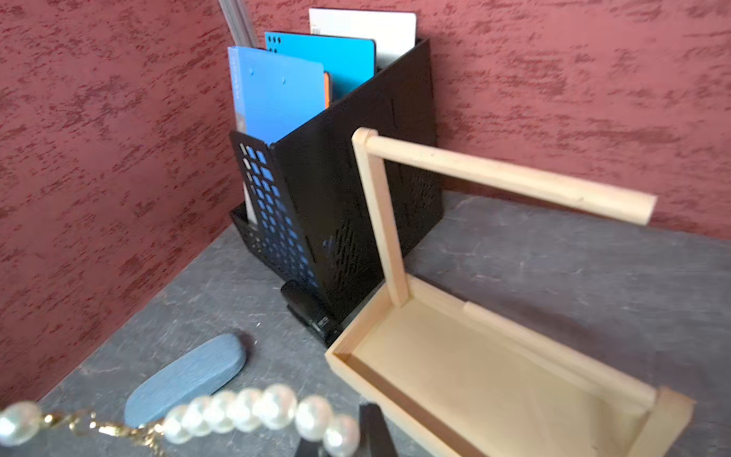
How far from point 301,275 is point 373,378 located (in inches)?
6.35

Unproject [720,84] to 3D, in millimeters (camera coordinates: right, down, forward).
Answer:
(373, -142, 399)

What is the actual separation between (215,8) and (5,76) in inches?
14.13

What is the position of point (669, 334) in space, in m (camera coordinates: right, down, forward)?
(0.331, 0.108, 0.414)

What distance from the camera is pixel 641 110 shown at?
0.45 m

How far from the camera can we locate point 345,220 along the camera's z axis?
436 mm

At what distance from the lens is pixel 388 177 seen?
0.47 m

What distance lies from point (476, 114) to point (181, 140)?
0.54 meters

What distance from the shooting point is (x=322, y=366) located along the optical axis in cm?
46.5

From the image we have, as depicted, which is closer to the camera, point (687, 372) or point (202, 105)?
point (687, 372)

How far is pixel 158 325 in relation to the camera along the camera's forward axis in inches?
22.59

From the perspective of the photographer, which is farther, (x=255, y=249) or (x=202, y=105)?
(x=202, y=105)

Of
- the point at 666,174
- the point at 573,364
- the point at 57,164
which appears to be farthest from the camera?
the point at 57,164

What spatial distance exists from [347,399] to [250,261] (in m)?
0.31

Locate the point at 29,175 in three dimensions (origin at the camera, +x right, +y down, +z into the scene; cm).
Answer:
(-49.6, -7.3, 49.6)

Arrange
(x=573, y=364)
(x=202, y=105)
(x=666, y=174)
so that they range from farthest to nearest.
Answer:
(x=202, y=105) → (x=666, y=174) → (x=573, y=364)

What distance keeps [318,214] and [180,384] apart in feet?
0.90

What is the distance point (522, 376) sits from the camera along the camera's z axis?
1.342 feet

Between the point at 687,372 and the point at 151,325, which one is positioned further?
the point at 151,325

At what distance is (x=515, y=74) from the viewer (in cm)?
50.0

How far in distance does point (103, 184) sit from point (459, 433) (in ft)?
2.08

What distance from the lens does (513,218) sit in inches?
23.01

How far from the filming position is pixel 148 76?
0.60 m
